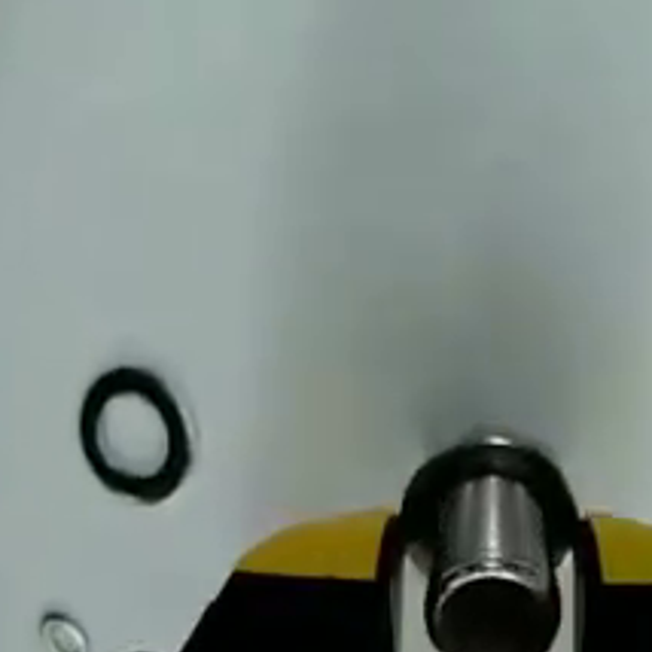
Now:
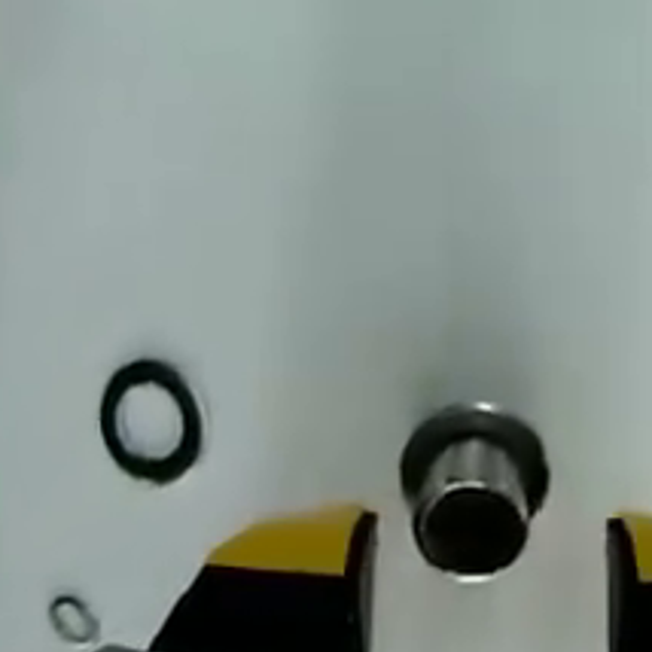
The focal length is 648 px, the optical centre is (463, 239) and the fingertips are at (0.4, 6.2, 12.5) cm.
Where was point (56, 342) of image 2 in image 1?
[32, 346]
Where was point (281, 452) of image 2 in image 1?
[276, 470]
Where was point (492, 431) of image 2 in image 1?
[511, 469]
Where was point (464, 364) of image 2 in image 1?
[468, 378]
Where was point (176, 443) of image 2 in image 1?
[161, 459]
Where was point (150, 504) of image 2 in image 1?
[137, 522]
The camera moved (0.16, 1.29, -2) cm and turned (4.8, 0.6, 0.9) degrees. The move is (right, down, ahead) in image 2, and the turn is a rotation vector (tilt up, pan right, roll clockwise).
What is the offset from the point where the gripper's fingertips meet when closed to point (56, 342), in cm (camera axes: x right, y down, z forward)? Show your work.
Same point in image 1: (32, 346)
Lens distortion: large, but it mostly cancels out here
Corrected for the turn = (32, 346) rotated by (-4.8, -0.6, -0.9) degrees = (16, 411)
Shift in y = 411 − 342 = 69 px
Pixels from centre = 411 − 239 = 172 px
Depth = (focal length × move down − pixels from centre × move ahead) / shift = (648 × 1.29 − 172 × (-2)) / 69 = (835.92 − (-344)) / 69 = 1179.92 / 69 = 17.1 cm
Right of the camera ≈ -12.7 cm
Down from the camera ≈ 3.2 cm
Offset = (right, down, depth) − fingertips = (-12.7, 3.2, 17.1) − (0.4, 6.2, 12.5) = (-13.1, -3.0, 4.6) cm
Would the fingertips close on that exact spot? no
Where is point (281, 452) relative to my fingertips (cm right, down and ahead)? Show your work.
Same point in image 1: (276, 470)
Lens distortion: large, but it mostly cancels out here
Corrected for the turn = (276, 470) rotated by (-4.8, -0.6, -0.9) degrees = (266, 537)
Shift in y = 537 − 452 = 85 px
Pixels from centre = 537 − 239 = 298 px
Depth = (focal length × move down − pixels from centre × move ahead) / shift = (648 × 1.29 − 298 × (-2)) / 85 = (835.92 − (-596)) / 85 = 1431.92 / 85 = 16.8 cm
Right of the camera ≈ -5.0 cm
Down from the camera ≈ 5.9 cm
Offset = (right, down, depth) − fingertips = (-5.0, 5.9, 16.8) − (0.4, 6.2, 12.5) = (-5.4, -0.3, 4.3) cm
Would the fingertips close on that exact spot? no
